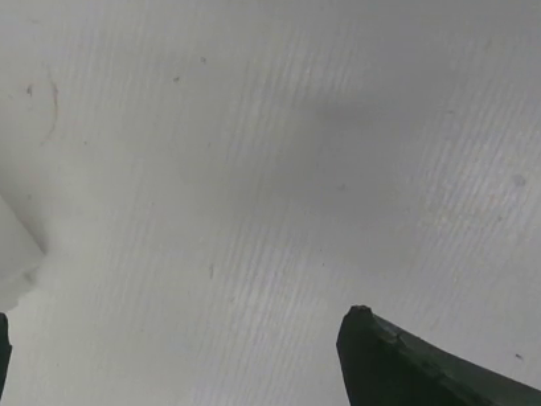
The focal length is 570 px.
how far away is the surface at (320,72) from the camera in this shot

The camera is 27.7 centimeters from the surface at (320,72).

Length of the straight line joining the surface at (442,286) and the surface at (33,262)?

Around 21.9 centimeters, point to point.

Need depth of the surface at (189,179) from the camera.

29.7 centimeters from the camera.

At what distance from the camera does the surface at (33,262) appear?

That's 30.9 centimeters.

